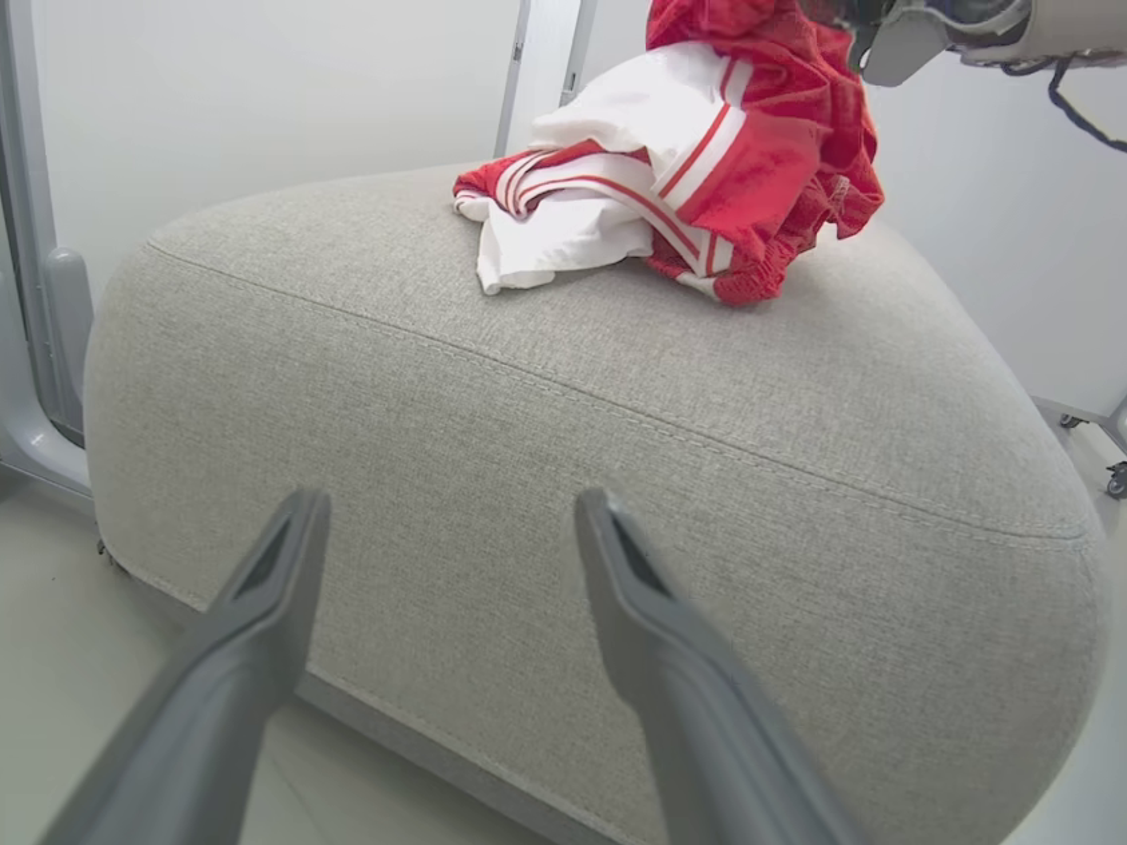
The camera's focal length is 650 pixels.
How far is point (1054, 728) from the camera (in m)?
0.245
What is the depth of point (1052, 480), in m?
0.266
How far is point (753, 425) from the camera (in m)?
0.267
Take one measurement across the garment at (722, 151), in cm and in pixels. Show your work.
Physical size ≈ 18.5 cm
Endpoints: (524, 151), (874, 151)
Size in the image = 874 - 524 = 350 px
